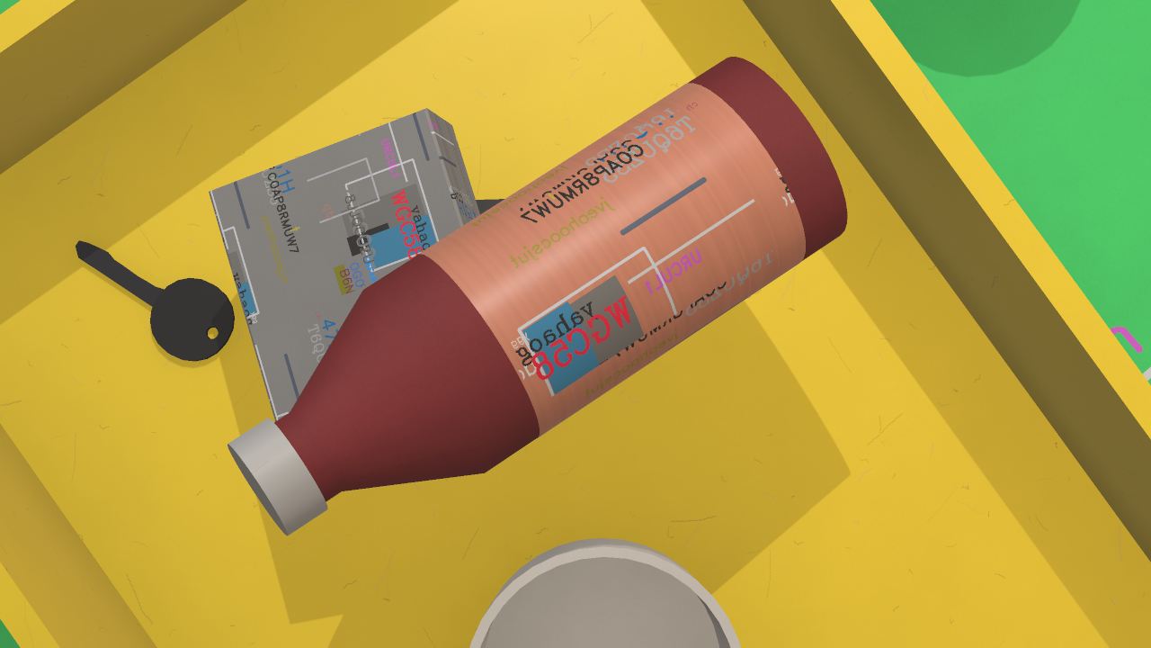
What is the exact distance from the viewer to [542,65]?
30.87 inches

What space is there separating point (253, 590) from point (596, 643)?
114 millimetres

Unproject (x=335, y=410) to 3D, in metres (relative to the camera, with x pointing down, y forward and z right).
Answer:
(0.023, 0.632, -0.064)

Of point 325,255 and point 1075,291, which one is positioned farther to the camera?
point 325,255

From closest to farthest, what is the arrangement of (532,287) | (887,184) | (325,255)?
1. (532,287)
2. (325,255)
3. (887,184)

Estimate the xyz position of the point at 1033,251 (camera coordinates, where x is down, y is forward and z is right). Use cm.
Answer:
(-2.0, 66.3, 12.9)

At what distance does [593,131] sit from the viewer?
0.783m

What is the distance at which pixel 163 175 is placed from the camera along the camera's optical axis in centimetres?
78.2

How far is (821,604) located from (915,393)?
7.6 cm

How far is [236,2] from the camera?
0.779 m

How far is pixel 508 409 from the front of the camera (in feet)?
2.077

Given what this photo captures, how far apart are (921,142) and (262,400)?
0.783 feet

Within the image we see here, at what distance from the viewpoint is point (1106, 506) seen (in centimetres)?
77.5

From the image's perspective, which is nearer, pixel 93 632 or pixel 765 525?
pixel 93 632

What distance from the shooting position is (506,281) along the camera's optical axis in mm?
632

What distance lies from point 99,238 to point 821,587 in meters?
0.265

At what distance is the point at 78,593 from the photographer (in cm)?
72.0
